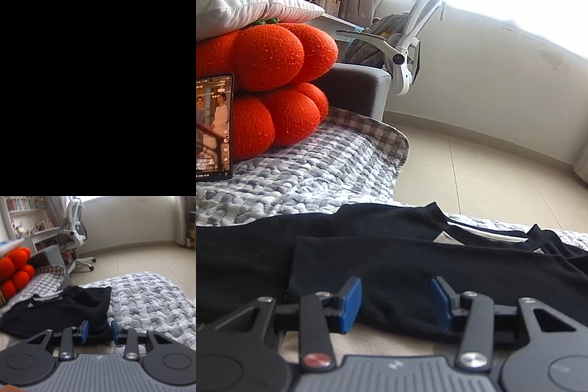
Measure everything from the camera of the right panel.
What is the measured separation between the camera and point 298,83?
1.649 ft

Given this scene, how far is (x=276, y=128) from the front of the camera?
420mm

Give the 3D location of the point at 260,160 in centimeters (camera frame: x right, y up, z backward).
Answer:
(-21.9, 6.3, -40.8)

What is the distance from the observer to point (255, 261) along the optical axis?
21.0 cm

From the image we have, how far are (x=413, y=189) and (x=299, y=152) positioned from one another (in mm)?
842

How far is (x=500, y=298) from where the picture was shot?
214 mm

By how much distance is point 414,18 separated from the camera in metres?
1.092

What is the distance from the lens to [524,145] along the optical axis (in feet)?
6.950

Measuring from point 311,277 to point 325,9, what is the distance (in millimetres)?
1975

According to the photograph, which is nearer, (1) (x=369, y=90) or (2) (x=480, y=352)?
(2) (x=480, y=352)

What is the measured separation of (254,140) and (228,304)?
0.294 metres

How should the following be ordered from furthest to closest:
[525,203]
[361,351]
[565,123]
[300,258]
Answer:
[565,123], [525,203], [300,258], [361,351]

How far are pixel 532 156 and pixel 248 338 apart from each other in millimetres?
2468

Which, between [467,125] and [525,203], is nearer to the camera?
[525,203]

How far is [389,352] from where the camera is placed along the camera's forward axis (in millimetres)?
160

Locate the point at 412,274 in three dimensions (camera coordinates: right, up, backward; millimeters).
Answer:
(18, -66, -219)

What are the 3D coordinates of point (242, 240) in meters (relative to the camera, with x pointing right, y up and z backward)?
(-0.151, -0.042, -0.236)

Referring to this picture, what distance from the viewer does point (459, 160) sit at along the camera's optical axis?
1.736 meters

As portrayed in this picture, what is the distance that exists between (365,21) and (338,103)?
153.1 centimetres

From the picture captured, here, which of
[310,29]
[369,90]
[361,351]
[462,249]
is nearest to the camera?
[361,351]

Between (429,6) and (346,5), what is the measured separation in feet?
3.007

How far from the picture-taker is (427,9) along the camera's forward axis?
3.608ft
